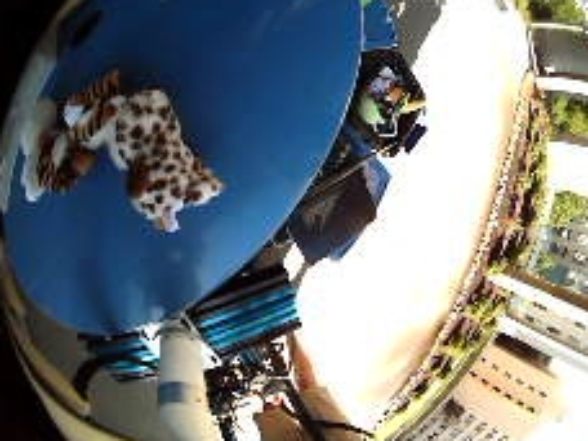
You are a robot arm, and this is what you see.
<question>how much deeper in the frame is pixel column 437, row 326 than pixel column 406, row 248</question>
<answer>3.1 ft</answer>
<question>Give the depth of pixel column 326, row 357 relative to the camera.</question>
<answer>6.1 ft</answer>
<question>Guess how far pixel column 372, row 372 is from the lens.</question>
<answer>7.7 ft</answer>
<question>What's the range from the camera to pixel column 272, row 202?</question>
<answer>1.0 ft</answer>
